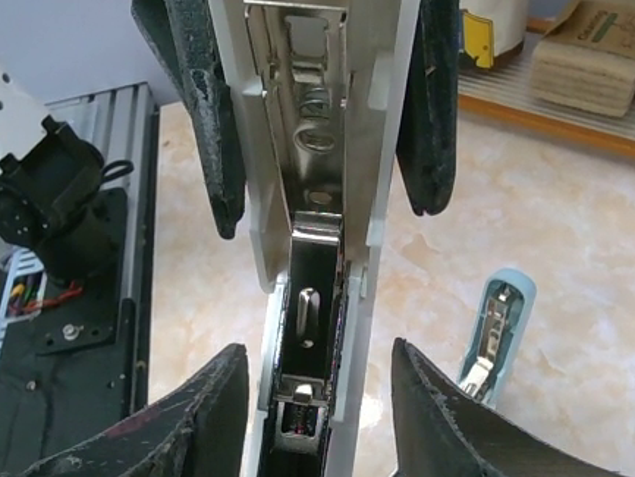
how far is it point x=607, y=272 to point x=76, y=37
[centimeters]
64.6 centimetres.
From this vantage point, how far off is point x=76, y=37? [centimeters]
71.7 centimetres.
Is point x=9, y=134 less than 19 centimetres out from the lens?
No.
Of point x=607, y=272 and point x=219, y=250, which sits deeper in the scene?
Point x=219, y=250.
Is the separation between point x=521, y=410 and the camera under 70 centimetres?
Yes.
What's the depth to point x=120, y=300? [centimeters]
52.0 centimetres.
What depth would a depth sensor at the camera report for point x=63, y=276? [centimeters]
52.9 centimetres.
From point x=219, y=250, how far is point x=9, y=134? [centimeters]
19.9 centimetres.
